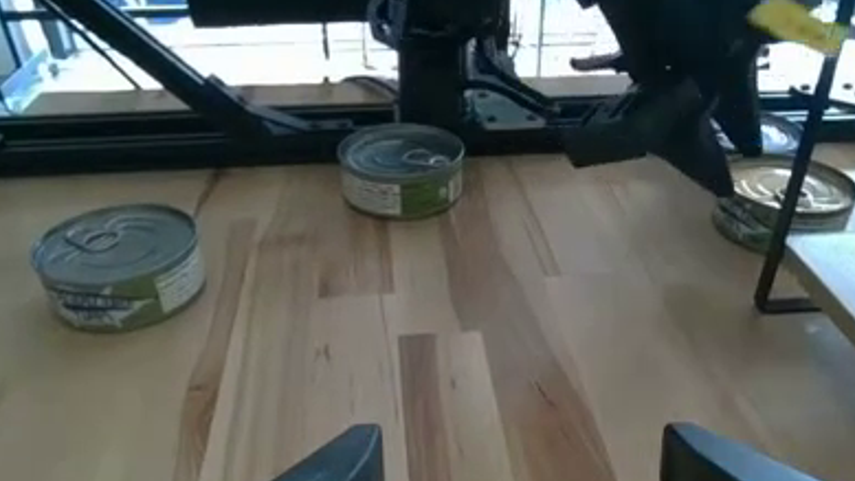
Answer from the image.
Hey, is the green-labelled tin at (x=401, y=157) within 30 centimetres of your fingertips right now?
no

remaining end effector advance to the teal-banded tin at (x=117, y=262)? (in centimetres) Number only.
26.9

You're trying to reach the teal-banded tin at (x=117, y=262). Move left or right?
left

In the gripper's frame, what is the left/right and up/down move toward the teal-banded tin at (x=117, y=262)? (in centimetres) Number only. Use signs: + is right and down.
(-19.6, 4.3)

